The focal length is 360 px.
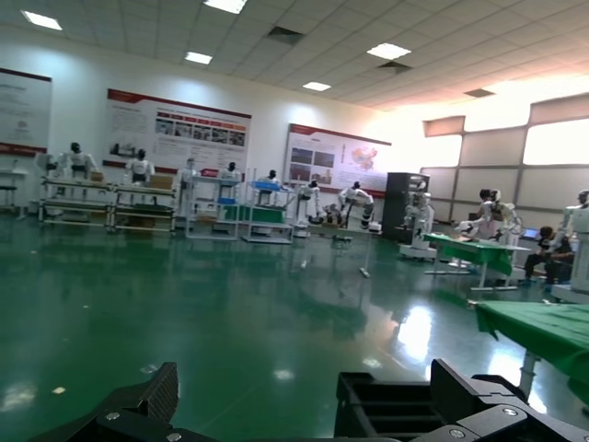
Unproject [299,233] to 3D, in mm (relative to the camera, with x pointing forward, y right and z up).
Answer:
(7547, 157, -294)

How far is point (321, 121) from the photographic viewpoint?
8289 mm

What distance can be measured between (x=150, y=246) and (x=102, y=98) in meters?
3.398

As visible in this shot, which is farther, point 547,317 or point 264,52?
point 264,52

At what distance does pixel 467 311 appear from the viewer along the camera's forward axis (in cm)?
398.8

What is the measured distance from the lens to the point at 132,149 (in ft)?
23.126

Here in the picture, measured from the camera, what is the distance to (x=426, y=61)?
575.2cm

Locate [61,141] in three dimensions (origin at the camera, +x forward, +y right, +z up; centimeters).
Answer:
(660.4, -426.3, 143.9)

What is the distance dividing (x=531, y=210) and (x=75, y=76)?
28.701ft

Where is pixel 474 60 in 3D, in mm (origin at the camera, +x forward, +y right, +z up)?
(5546, 2829, 2464)

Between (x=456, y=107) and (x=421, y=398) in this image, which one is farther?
(x=456, y=107)

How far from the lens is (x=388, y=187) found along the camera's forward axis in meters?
8.448

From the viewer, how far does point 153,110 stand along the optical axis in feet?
23.355

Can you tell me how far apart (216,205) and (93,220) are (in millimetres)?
2146

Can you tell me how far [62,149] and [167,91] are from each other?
2.245 meters

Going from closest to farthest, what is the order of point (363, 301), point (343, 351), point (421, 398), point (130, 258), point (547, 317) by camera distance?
point (421, 398) < point (547, 317) < point (343, 351) < point (363, 301) < point (130, 258)

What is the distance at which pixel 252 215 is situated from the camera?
668.3 cm

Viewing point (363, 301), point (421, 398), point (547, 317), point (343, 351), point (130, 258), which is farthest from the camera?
point (130, 258)

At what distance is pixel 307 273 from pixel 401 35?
357.2cm

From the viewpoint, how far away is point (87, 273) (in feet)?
12.418

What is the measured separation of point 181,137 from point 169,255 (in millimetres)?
3284

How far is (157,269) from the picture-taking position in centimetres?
424.2

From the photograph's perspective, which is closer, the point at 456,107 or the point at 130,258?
the point at 130,258
